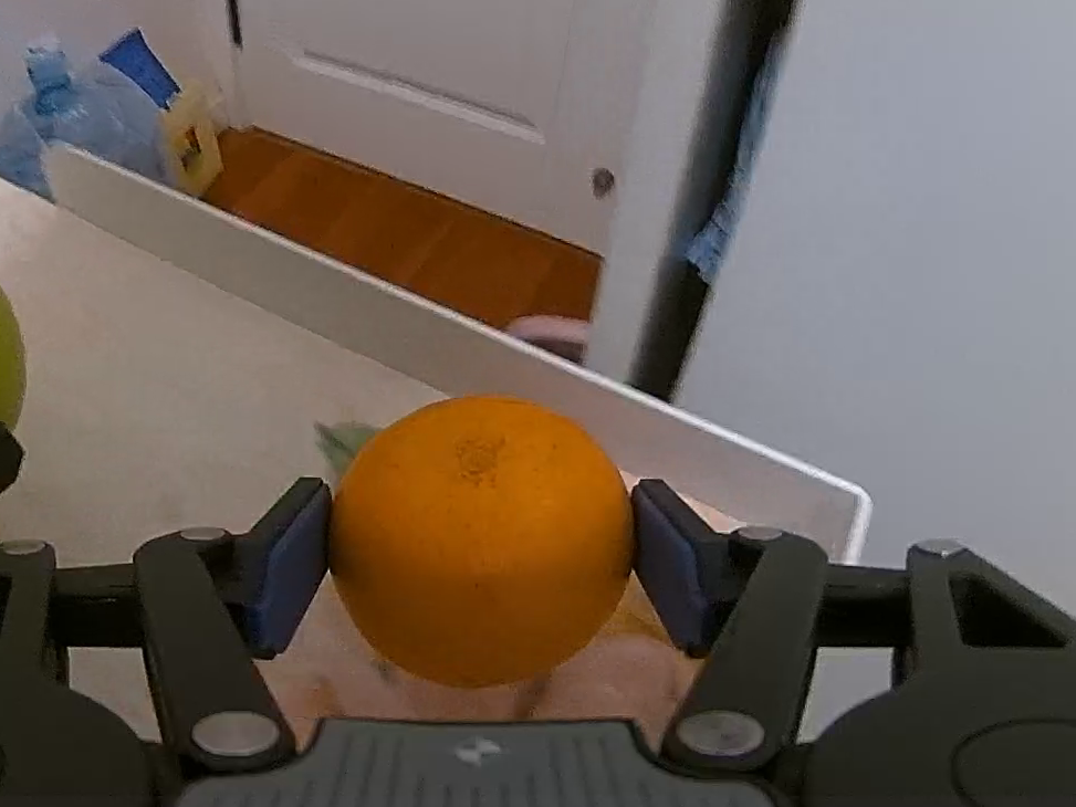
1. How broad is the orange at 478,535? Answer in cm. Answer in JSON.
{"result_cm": 5}
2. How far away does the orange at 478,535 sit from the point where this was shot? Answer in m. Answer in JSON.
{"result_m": 0.12}
